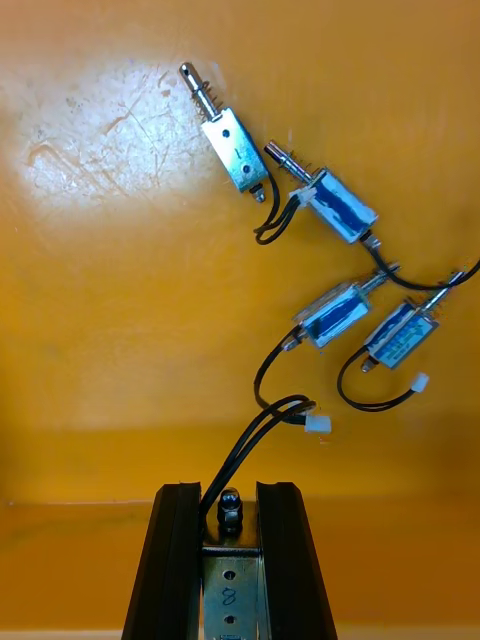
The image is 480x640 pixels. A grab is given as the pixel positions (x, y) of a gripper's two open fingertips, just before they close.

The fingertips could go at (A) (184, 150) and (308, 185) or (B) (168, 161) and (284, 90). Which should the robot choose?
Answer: B

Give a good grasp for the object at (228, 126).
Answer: [[188, 157], [267, 107]]

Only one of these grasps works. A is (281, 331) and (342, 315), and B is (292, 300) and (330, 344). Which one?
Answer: B

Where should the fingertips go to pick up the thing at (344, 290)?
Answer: [[309, 361], [367, 256]]

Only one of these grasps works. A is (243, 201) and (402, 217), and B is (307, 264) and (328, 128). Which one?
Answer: B

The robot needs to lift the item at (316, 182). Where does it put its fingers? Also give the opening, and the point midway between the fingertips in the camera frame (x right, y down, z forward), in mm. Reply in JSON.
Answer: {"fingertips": [[296, 266], [338, 144]], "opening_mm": 53, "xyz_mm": [36, -44, 167]}

